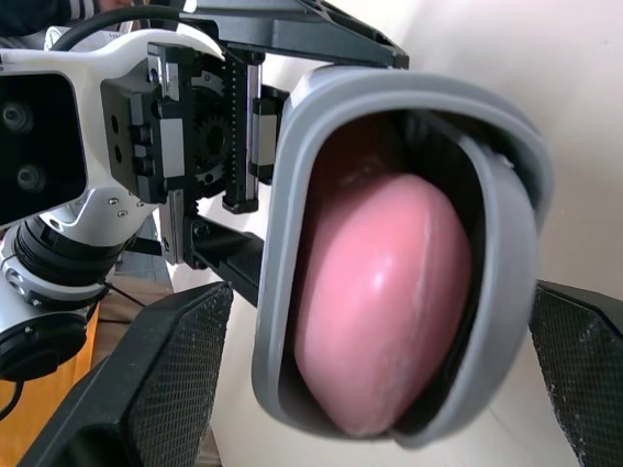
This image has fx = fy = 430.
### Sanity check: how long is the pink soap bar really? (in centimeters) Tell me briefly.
Approximately 4.0 cm.

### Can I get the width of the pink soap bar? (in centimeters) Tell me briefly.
Just about 2.6 cm.

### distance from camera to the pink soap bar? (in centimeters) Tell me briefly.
5.7 cm or so.

